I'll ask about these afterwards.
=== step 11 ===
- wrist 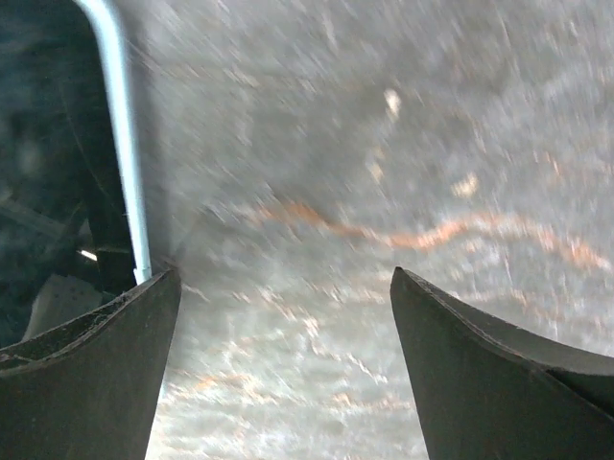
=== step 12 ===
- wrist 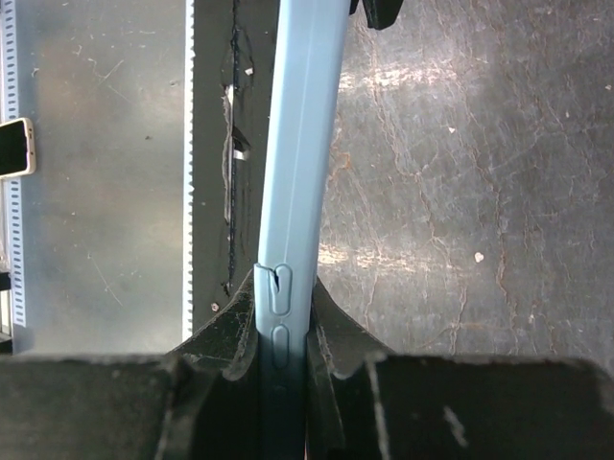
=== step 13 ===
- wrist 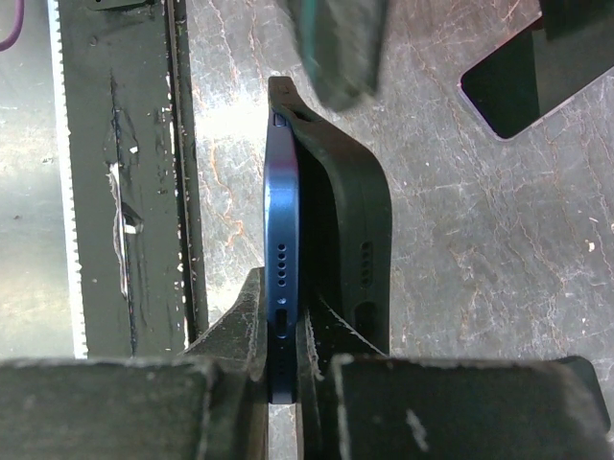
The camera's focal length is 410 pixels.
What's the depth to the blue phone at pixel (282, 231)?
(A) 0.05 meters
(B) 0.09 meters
(B)
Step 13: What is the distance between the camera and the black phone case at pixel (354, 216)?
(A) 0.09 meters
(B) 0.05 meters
(A)
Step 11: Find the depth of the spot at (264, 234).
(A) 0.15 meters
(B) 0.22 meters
(A)
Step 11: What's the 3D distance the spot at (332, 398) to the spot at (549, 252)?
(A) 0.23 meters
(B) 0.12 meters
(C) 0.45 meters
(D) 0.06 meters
(B)
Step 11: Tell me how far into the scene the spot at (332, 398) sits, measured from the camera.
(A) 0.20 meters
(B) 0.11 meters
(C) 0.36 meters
(A)
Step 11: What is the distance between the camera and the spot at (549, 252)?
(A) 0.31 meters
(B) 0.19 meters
(B)
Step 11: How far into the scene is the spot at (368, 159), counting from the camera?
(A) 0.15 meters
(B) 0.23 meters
(A)
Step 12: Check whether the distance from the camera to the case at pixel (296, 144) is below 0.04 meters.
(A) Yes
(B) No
(B)
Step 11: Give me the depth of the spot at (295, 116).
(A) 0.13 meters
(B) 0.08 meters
(A)
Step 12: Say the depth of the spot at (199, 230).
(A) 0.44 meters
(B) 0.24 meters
(A)
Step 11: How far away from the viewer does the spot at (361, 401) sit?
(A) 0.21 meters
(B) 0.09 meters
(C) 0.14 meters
(A)
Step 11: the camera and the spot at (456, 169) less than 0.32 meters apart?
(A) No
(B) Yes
(B)
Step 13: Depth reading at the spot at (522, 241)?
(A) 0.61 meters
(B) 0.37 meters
(B)
